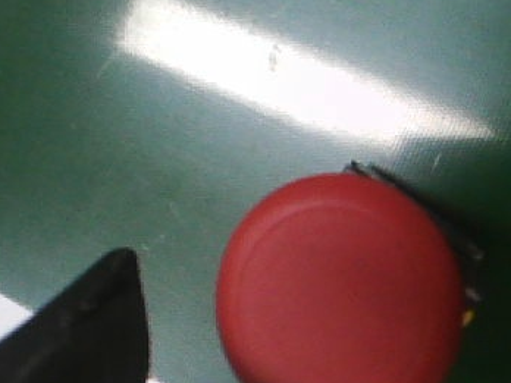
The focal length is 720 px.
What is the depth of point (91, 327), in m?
0.093
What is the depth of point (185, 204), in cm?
19.3
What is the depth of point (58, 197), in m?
0.199
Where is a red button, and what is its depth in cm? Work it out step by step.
Location: (339, 285)
Endpoints: (235, 230), (443, 376)
Span in the image = √((443 − 235)² + (376 − 230)²) = 254 px
Actual span ≈ 4.1 cm
Depth = focal length × actual span / span in the image = 720 × 4.1 / 254 = 11.6 cm
